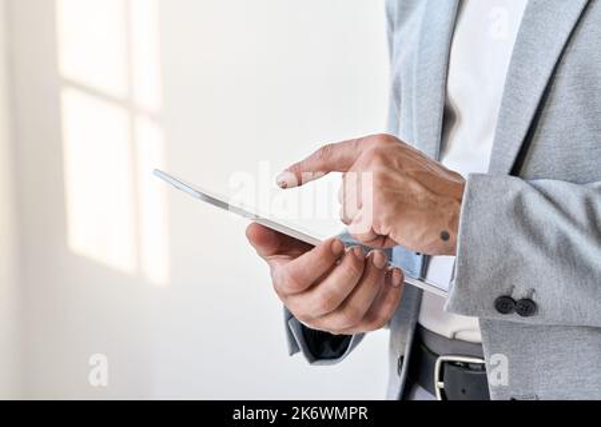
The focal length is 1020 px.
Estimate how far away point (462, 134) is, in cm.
84.4
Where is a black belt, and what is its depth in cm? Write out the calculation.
Position in the image: (448, 367)
Opposite edges: (413, 347), (489, 392)
Size in the image = √((489 - 413)² + (392 - 347)²) = 88 px
Actual size ≈ 7.2 cm
Depth = focal length · actual size / size in the image = 1020 · 7.2 / 88 = 83.5 cm
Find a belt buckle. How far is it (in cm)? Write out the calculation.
Position in the image: (450, 360)
Opposite edges: (434, 382), (478, 358)
Size in the image = √((478 - 434)² + (382 - 358)²) = 50 px
Actual size ≈ 4.1 cm
Depth = focal length · actual size / size in the image = 1020 · 4.1 / 50 = 83.6 cm
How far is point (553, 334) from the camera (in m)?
0.75
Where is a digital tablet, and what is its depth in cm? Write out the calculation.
Position in the image: (267, 220)
Opposite edges: (155, 172), (446, 295)
Size in the image = √((446 - 155)² + (295 - 172)²) = 316 px
Actual size ≈ 22.1 cm
Depth = focal length · actual size / size in the image = 1020 · 22.1 / 316 = 71.3 cm
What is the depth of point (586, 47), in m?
0.73
